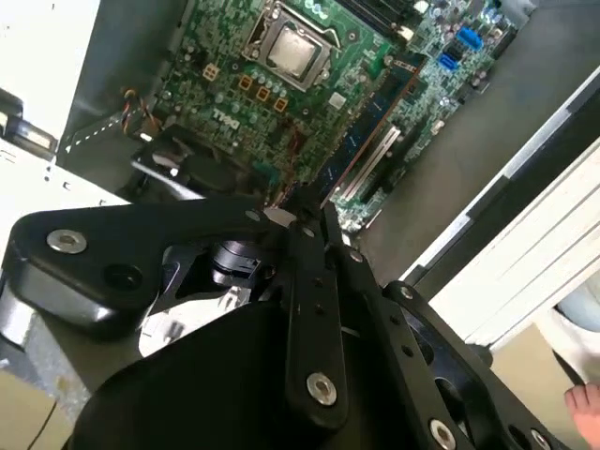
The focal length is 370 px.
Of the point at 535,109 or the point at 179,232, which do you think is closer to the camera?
the point at 179,232

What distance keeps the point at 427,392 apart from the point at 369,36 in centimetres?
31.8

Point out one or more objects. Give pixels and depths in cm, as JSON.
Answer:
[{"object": "processor socket", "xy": [286, 52], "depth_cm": 32.2}]

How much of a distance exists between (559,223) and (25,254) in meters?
0.502

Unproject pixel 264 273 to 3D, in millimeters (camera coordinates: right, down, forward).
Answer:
(-10, 15, 112)

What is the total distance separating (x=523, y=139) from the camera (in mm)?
252

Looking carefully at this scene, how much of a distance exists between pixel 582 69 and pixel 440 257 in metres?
0.148

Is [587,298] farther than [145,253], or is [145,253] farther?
[587,298]

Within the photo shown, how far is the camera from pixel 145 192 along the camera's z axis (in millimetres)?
245

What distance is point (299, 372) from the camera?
63 mm

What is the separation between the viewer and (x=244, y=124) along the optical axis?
35.9 centimetres

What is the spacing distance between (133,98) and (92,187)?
0.357 ft

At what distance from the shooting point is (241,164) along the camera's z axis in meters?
0.323

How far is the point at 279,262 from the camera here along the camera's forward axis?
11.1cm

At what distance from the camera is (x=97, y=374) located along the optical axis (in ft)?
0.197

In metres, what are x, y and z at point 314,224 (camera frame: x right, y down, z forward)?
(0.006, 0.000, 0.131)

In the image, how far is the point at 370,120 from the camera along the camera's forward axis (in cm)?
14.6

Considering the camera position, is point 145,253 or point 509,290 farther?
point 509,290
